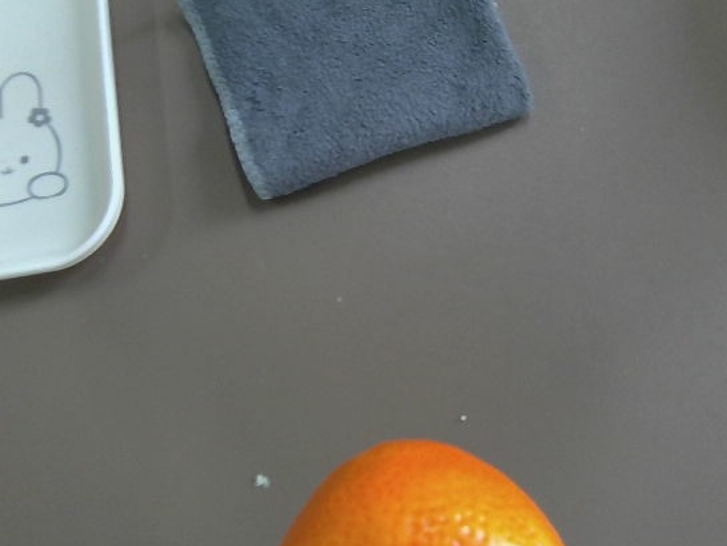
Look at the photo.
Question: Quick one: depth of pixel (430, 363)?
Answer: 0.250 m

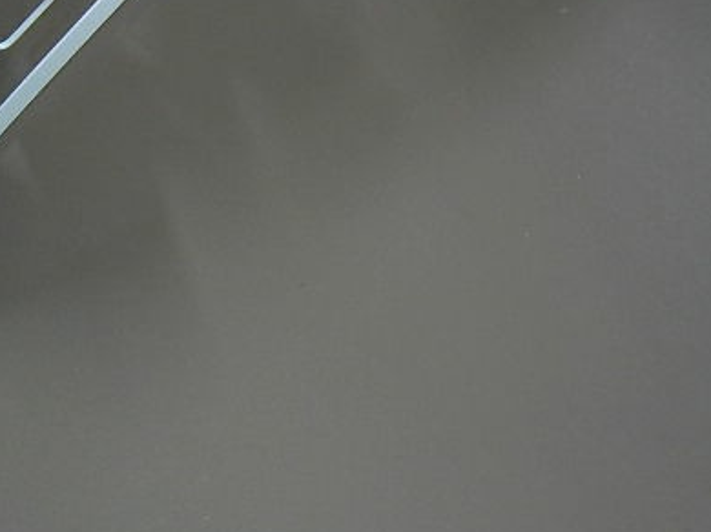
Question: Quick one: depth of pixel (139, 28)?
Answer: 0.438 m

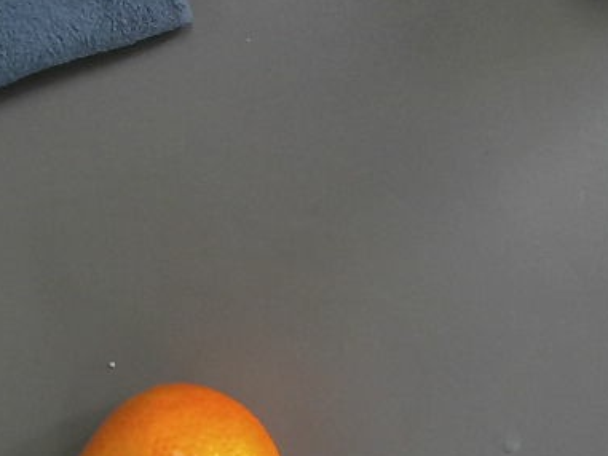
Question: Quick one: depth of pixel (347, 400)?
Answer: 0.271 m

